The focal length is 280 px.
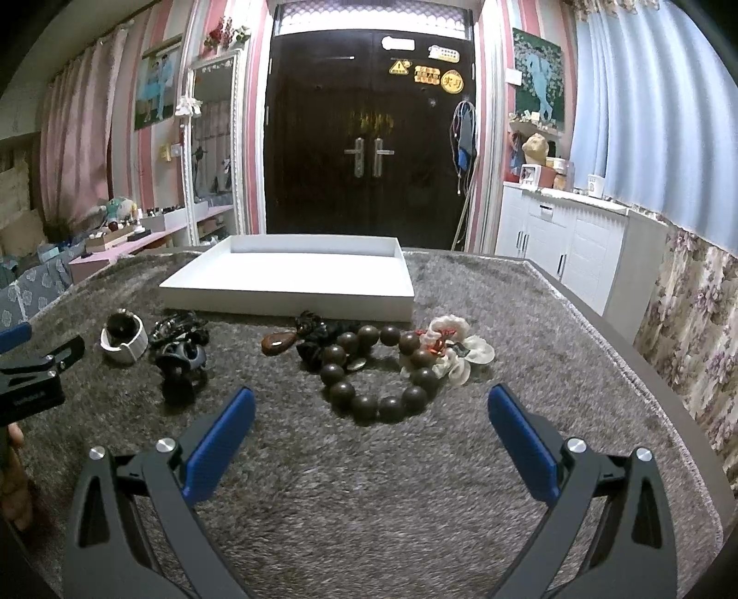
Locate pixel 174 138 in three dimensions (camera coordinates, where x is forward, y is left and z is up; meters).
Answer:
(1.271, 1.253, 1.061)

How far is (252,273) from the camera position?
0.428m

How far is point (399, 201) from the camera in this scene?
1830 millimetres

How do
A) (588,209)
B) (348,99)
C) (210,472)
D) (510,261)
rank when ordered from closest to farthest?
(210,472), (510,261), (588,209), (348,99)

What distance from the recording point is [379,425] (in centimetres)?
18.8

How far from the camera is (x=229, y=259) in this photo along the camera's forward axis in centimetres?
48.0

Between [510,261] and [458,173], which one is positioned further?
[458,173]

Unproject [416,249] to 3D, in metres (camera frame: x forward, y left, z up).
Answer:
(0.602, -0.101, 0.116)

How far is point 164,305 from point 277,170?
172.4 cm

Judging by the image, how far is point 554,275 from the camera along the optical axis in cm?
103.3

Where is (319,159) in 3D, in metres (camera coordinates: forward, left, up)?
(1.707, 0.336, 0.958)

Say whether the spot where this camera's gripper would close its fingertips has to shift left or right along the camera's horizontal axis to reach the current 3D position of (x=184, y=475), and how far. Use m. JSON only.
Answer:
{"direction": "left", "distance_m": 0.052}

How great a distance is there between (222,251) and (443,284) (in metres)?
0.397

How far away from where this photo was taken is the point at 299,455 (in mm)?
161

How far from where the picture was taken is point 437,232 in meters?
1.924

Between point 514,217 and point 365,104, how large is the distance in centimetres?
117.9

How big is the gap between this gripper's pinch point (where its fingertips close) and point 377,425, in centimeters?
7.7

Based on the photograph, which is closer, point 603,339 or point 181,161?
point 603,339

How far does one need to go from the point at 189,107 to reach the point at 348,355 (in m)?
1.893

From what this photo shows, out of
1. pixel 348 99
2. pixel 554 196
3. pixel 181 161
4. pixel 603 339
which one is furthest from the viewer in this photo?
pixel 348 99

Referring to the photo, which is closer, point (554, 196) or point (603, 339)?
point (603, 339)

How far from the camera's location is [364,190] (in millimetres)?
1804

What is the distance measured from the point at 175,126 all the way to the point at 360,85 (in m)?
1.251

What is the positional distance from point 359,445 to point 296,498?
0.056 metres

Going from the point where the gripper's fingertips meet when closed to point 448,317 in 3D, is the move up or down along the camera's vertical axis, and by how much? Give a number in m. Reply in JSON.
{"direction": "up", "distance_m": 0.023}

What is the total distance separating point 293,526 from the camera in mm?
115

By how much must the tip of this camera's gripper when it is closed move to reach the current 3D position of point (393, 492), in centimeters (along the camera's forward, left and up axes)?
(1.2, -1.3, -7.6)
